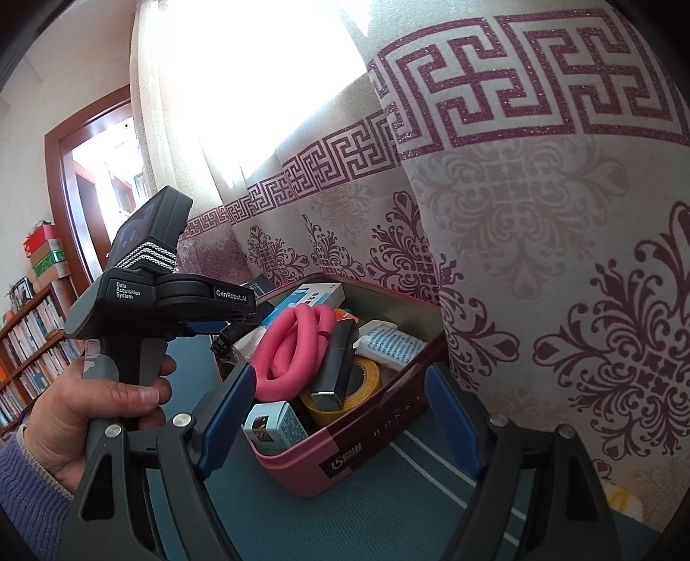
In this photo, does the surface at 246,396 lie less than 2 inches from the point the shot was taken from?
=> no
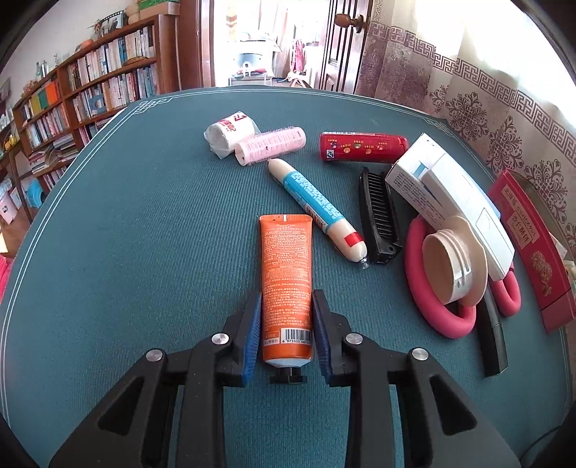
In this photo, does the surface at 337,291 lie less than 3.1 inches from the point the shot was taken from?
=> no
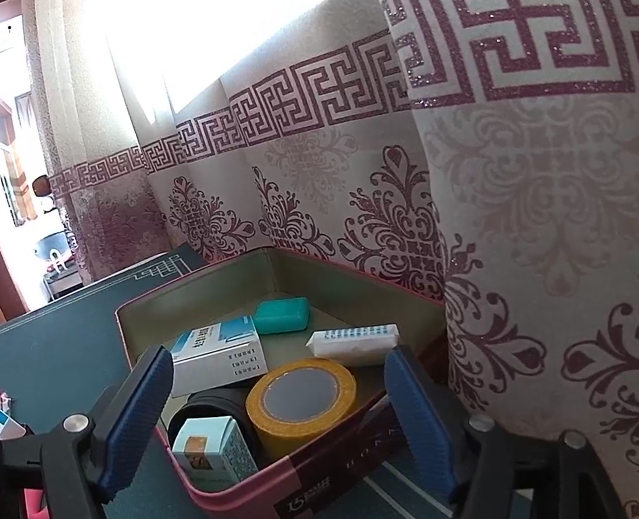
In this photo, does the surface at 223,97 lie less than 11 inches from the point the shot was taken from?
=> no
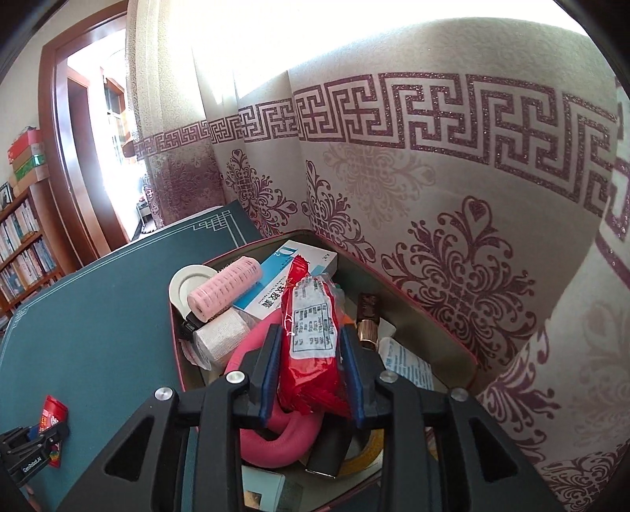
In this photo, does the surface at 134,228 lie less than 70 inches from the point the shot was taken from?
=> no
